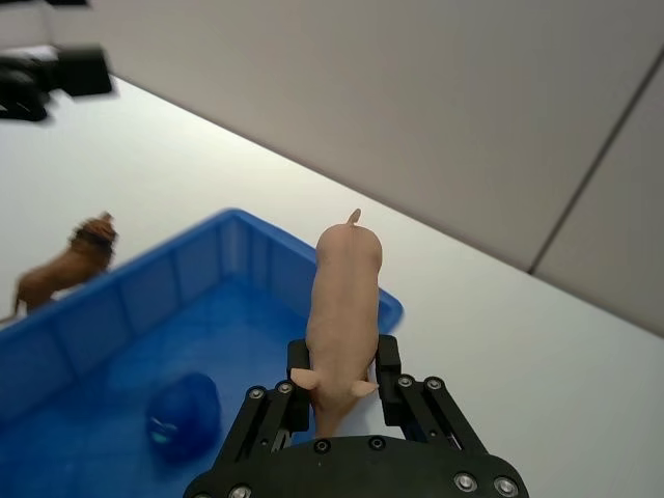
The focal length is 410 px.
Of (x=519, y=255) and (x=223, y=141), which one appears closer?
(x=519, y=255)

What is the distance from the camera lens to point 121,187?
0.479m

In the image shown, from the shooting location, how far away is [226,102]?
0.605 meters

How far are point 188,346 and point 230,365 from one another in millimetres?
38

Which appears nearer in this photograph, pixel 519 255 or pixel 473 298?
pixel 473 298

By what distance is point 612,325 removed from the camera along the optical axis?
1.336 ft

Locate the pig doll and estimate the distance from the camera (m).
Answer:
(346,301), 0.164 m

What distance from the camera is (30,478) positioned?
0.782 ft

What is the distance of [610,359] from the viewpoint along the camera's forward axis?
0.375m

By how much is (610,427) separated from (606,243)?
0.177 m

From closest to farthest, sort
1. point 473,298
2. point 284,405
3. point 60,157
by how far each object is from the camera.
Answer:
point 284,405 → point 473,298 → point 60,157

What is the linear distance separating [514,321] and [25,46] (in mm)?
882

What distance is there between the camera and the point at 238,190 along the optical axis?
19.82 inches

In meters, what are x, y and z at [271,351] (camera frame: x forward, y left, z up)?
(0.331, 0.047, -0.082)

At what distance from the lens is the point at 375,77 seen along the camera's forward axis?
18.29 inches

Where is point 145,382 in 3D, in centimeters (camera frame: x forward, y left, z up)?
(29.4, 13.3, -9.6)

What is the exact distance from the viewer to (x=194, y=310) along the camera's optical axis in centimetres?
34.8

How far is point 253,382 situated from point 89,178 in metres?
0.340
